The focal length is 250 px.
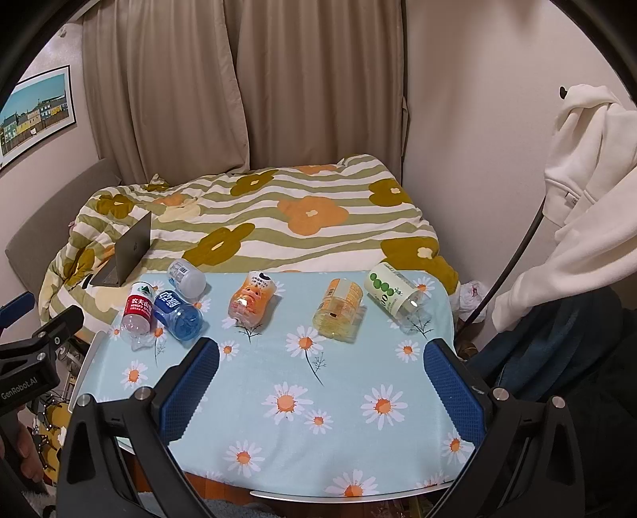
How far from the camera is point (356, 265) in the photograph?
637 mm

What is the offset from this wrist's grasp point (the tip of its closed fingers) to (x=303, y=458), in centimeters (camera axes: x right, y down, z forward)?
(-2.2, 20.0, 11.4)

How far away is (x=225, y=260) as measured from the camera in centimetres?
77.8

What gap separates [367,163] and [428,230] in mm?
663

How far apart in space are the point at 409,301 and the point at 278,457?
29.6cm

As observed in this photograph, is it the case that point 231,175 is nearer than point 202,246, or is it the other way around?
point 202,246

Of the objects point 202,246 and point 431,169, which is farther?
point 431,169

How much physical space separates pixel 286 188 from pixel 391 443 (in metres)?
1.08

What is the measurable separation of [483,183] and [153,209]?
1493mm

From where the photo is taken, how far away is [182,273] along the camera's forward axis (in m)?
0.42

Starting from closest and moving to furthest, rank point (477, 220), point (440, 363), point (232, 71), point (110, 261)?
point (440, 363), point (477, 220), point (110, 261), point (232, 71)

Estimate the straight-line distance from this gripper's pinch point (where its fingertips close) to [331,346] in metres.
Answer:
0.25

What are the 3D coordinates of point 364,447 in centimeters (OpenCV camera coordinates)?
(5.8, 22.7, 25.1)

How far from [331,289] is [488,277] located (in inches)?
25.74

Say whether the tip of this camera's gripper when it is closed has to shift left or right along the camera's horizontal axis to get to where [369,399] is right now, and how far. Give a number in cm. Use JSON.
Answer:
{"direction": "right", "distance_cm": 6.8}

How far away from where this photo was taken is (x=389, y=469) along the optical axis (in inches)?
8.77

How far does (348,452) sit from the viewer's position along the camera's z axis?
0.811ft

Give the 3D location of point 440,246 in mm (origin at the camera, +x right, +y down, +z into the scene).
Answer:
(569, -114, 1050)

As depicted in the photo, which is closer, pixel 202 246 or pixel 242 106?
pixel 202 246

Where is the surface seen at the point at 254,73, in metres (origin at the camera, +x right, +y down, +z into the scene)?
(-0.370, -1.127, 1.021)

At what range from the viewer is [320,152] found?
1463 millimetres

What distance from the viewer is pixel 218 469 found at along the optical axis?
223mm

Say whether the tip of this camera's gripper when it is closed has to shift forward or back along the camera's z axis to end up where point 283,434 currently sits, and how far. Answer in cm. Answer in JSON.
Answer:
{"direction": "forward", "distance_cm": 14.0}

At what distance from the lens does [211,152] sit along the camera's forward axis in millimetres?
1318

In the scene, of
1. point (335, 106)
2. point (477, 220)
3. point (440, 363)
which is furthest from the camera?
point (335, 106)

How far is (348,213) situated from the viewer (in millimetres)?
973

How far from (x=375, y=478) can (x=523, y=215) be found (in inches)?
28.61
